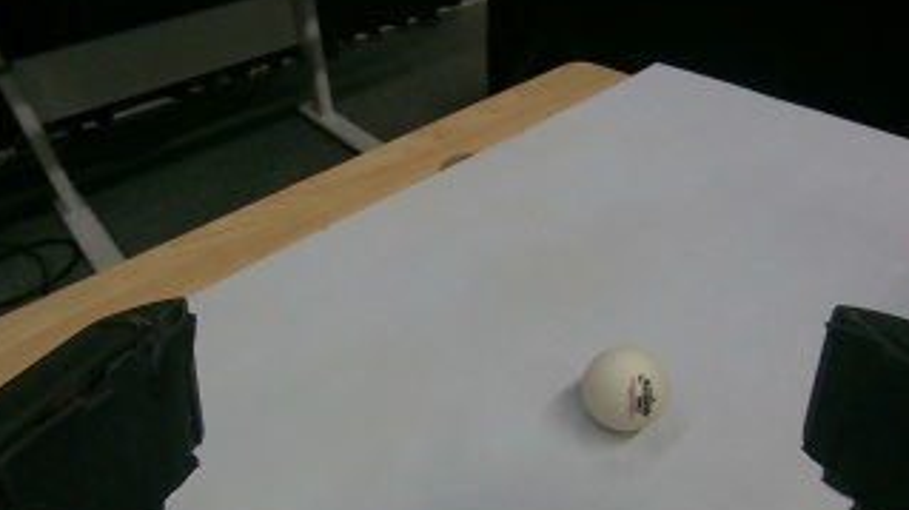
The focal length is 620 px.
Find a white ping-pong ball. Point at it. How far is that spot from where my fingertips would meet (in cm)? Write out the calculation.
Where the fingertips would meet: pixel (497, 343), depth: about 11.4 cm
White ping-pong ball: pixel (622, 386), depth: about 27.7 cm
Forward = object depth - fingertip depth = 27.7 - 11.4 = 16.3 cm
Right of the fingertips: about 7.0 cm
Down from the fingertips: about 3.0 cm
Total distance = sqrt(forward^2 + right^2 + down^2) = sqrt(16.3^2 + 7.0^2 + 3.0^2) = 18.0 cm
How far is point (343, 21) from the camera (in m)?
2.255
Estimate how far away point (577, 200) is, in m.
0.448
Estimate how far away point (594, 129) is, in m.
0.526
